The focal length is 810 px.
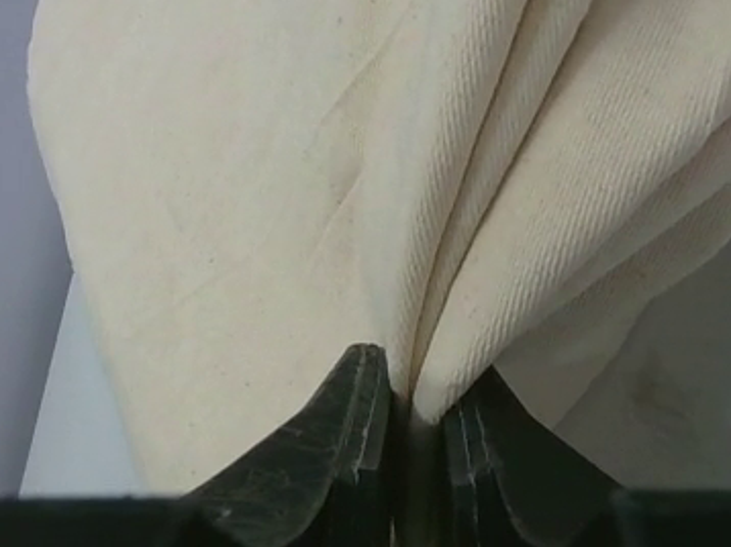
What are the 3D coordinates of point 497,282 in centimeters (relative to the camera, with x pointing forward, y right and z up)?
(10.5, 1.7, -0.1)

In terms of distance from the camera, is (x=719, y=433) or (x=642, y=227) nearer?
(x=642, y=227)

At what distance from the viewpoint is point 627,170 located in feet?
0.33

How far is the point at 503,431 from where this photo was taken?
0.319 ft

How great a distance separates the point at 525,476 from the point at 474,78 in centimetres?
4.9

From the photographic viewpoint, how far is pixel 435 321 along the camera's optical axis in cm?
11.0

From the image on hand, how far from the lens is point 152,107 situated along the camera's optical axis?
0.780 ft

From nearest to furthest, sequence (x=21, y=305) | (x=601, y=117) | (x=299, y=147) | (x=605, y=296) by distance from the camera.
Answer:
(x=601, y=117)
(x=605, y=296)
(x=299, y=147)
(x=21, y=305)

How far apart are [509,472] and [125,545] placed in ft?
0.19

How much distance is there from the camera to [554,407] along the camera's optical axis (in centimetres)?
16.5

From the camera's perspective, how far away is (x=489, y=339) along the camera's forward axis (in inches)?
4.16

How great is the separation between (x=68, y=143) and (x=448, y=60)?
0.659 ft

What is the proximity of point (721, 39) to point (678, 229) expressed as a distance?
0.04 m

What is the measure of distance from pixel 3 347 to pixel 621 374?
20.69 inches

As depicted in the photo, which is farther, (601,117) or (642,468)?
(642,468)

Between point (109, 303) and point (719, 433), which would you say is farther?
point (109, 303)

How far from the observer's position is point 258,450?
9.4 cm

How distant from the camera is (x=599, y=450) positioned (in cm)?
16.2

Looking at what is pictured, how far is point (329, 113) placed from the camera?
0.17 m

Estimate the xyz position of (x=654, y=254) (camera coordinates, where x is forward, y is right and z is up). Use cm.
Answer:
(13.1, 4.8, 0.3)

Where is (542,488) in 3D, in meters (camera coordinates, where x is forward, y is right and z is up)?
(0.079, 0.018, -0.021)

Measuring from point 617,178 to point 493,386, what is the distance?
0.03 meters

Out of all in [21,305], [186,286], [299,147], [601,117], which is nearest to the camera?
[601,117]
